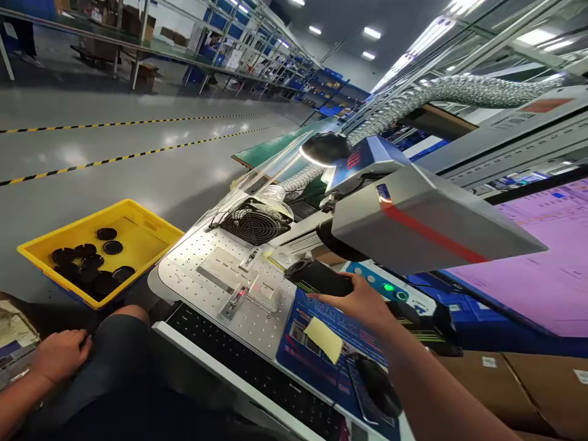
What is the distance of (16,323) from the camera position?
8.05 inches

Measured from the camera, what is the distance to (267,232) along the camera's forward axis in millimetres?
596

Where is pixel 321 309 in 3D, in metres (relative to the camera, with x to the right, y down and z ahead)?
(0.069, 0.331, 0.658)

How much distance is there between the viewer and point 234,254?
1.819ft

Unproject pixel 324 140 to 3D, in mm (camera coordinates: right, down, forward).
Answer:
(50, -203, 458)

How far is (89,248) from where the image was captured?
1.807 ft

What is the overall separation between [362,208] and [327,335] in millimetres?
483

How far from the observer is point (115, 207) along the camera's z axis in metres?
0.625

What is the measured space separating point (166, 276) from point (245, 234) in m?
0.299

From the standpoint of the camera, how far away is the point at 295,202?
1.216 meters

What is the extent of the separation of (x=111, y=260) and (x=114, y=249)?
0.063 m

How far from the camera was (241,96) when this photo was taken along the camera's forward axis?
292.75 inches

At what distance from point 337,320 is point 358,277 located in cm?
25.3

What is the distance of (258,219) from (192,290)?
0.300 m

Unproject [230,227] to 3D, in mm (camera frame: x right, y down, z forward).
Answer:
(-173, 30, 602)

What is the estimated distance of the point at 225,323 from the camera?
404 millimetres

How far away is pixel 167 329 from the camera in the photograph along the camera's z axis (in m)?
0.331

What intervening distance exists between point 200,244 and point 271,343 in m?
0.324
